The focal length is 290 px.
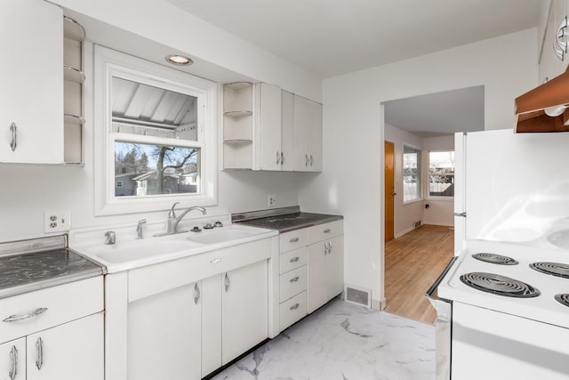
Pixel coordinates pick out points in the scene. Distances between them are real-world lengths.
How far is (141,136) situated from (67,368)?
1.41 meters

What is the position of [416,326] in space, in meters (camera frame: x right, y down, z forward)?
(1.14, 1.18, 2.54)

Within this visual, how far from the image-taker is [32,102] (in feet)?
4.27

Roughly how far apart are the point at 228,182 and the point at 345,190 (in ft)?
3.97

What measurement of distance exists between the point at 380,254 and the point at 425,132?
4877 millimetres

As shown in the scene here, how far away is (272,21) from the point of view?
206 centimetres

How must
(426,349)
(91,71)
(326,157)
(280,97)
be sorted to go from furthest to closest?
1. (326,157)
2. (280,97)
3. (426,349)
4. (91,71)

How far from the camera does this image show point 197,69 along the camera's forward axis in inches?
87.4

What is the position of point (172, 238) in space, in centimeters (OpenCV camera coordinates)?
(-78, 34, 203)

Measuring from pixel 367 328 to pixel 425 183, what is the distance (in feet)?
20.4

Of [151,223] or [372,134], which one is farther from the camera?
[372,134]

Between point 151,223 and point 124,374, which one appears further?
point 151,223

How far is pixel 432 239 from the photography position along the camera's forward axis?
5938mm

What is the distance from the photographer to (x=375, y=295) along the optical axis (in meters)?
2.88

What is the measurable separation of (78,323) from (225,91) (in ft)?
6.46

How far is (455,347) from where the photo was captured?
1067 mm

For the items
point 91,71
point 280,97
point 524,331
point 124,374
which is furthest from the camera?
point 280,97

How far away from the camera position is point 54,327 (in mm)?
1180

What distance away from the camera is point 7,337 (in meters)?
1.07

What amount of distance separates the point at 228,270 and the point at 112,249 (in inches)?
27.6

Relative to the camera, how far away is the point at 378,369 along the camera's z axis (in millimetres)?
1974

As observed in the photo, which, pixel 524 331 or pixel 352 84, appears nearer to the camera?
pixel 524 331

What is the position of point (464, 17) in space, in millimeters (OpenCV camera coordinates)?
(1221, -1170, 1994)
